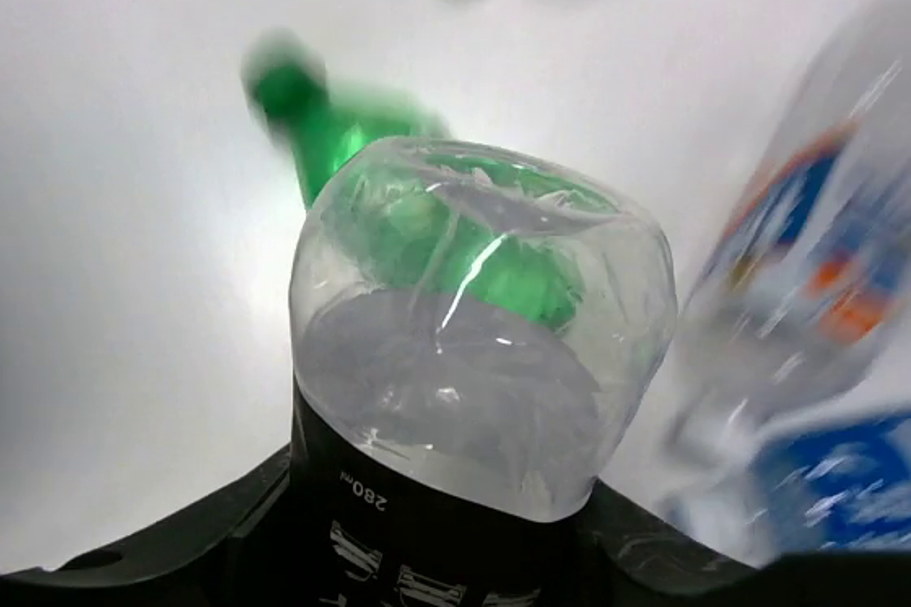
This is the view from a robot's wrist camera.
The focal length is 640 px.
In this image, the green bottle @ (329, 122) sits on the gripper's left.
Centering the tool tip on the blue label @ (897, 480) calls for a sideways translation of 16.7 cm to the right.
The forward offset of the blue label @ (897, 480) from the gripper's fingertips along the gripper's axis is 3.6 cm.
